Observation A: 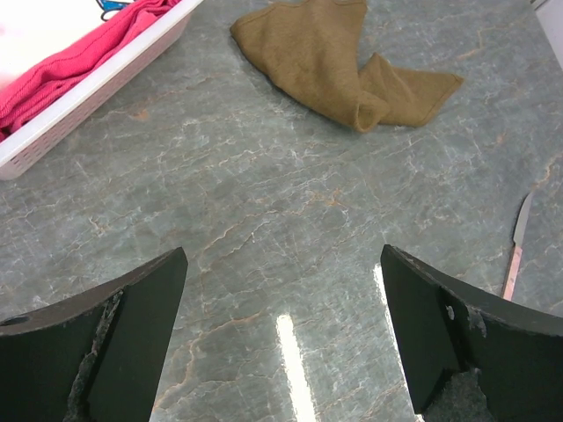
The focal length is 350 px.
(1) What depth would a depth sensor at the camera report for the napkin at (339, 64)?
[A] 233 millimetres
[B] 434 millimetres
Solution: B
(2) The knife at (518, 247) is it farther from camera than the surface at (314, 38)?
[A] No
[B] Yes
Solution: B
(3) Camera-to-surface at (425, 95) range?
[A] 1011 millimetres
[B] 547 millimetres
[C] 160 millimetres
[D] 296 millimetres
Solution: B
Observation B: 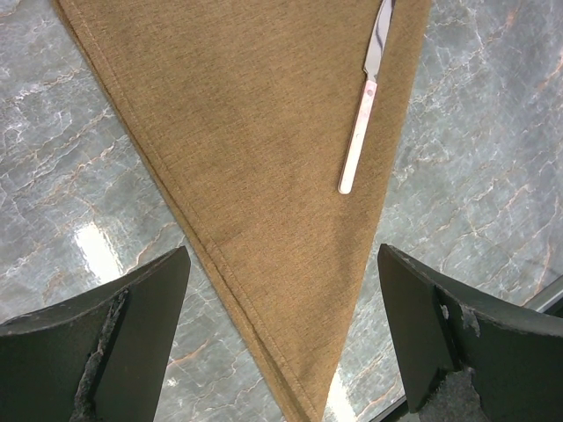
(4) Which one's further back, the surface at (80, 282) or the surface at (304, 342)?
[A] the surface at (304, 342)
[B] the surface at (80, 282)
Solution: A
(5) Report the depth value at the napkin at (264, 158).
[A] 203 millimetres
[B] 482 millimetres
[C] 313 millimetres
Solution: C
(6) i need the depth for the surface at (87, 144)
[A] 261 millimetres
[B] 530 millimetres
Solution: A
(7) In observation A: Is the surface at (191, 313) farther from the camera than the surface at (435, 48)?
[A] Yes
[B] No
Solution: B
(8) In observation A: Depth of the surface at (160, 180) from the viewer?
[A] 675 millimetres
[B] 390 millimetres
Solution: B
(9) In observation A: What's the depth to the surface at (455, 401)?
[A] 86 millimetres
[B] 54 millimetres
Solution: A
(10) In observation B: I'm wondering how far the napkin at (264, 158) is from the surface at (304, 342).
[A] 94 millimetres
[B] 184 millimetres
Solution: B
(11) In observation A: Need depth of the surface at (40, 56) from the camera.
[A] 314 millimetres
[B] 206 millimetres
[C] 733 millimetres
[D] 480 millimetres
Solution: A
